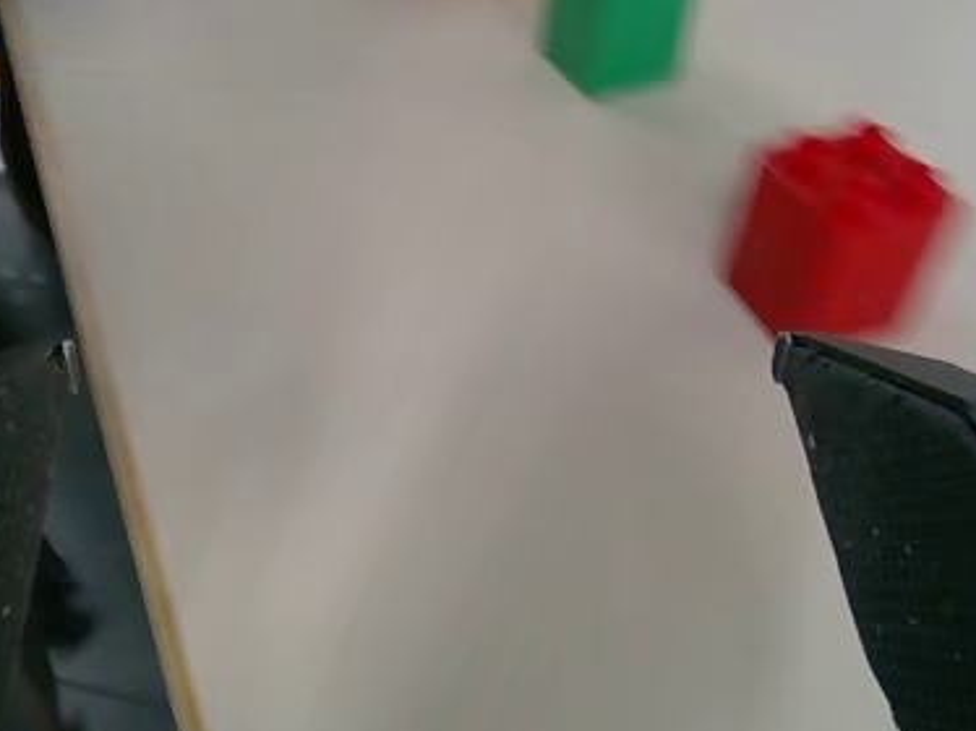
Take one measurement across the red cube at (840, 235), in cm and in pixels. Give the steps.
Actual size ≈ 3.7 cm
Opposite edges: (753, 192), (919, 275)
Size in the image = √((919 − 753)² + (275 − 192)²) = 186 px
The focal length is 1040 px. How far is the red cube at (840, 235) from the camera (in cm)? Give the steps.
Depth = focal length × actual size ÷ size in the image = 1040 × 3.7 ÷ 186 = 20.7 cm
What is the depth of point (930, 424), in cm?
7.8
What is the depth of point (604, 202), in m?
0.266
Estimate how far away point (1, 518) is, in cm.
8.2
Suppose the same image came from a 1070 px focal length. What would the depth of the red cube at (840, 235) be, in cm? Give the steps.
Depth = focal length × actual size ÷ size in the image = 1070 × 3.7 ÷ 186 = 21.3 cm
